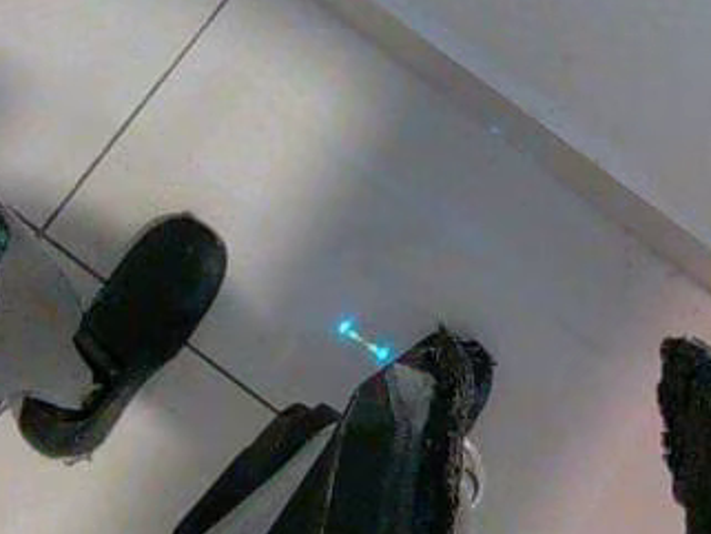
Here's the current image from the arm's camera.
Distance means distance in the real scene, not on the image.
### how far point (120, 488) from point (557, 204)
Looks like 393 mm.

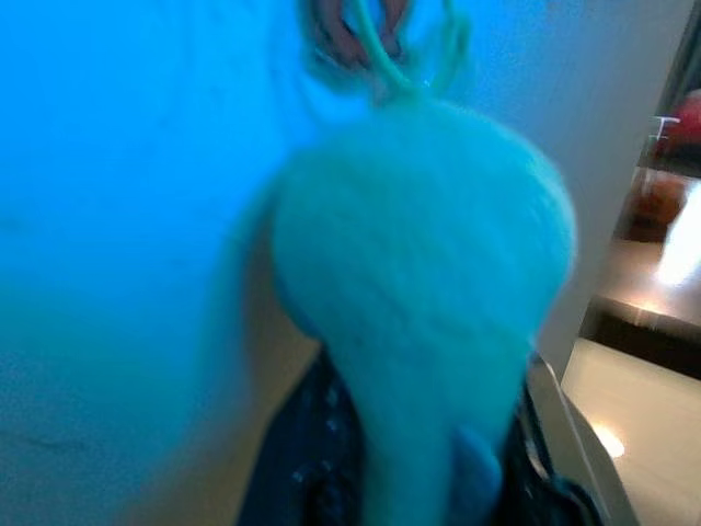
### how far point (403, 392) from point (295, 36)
Looks like 70 mm.

